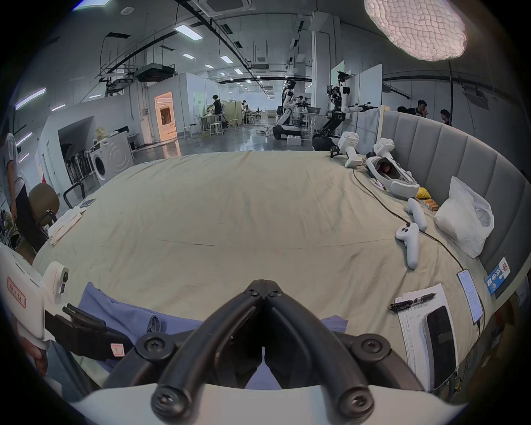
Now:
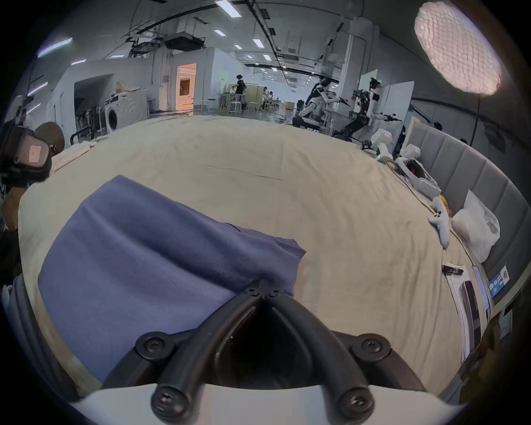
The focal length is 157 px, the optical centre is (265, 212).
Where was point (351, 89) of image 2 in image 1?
[325, 85]
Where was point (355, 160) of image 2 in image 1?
[311, 182]
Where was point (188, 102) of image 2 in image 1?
[172, 130]
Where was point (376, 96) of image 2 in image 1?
[347, 89]
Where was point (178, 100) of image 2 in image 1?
[162, 130]
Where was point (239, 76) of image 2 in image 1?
[215, 96]
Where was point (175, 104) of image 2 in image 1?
[159, 135]
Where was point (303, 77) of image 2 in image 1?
[278, 83]
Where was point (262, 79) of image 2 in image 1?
[240, 92]
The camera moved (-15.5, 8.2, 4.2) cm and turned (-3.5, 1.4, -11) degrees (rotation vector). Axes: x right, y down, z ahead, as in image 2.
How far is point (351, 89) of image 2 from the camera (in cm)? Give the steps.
Match in image 1: (325, 85)
Lens distortion: too large to triangulate
Depth ~ 360.5 cm
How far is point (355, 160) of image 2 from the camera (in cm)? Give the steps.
Match in image 1: (311, 182)
Lens distortion: too large to triangulate
Depth ~ 50.5 cm
